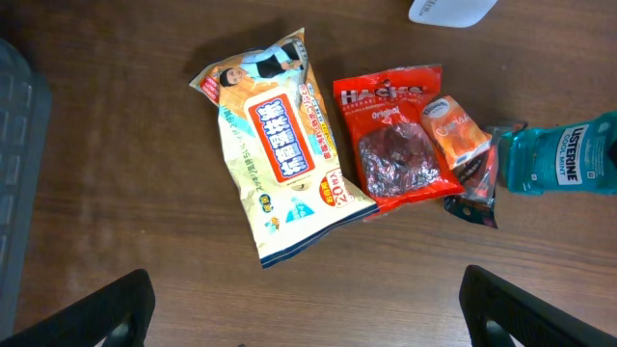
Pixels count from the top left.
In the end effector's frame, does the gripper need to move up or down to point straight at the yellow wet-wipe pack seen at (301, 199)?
Down
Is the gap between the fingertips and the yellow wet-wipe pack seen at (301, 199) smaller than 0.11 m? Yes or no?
No
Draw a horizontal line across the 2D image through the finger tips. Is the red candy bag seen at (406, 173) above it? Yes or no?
Yes
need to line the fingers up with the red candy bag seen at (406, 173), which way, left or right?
Right
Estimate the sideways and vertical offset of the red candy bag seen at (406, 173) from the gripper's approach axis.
0.102 m right; 0.072 m down
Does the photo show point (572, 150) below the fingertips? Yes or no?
No
